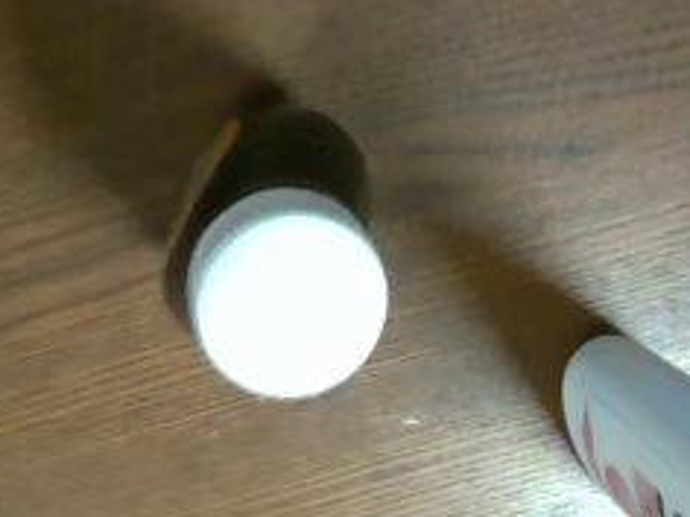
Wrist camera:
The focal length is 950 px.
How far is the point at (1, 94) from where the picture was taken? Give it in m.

Roughly 0.235m

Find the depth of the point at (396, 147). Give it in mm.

Roughly 254mm

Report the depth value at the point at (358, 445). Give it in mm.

Roughly 271mm

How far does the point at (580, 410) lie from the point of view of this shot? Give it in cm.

Roughly 26.1cm

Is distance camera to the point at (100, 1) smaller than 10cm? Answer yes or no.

No

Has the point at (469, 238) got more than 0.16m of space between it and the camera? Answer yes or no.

Yes

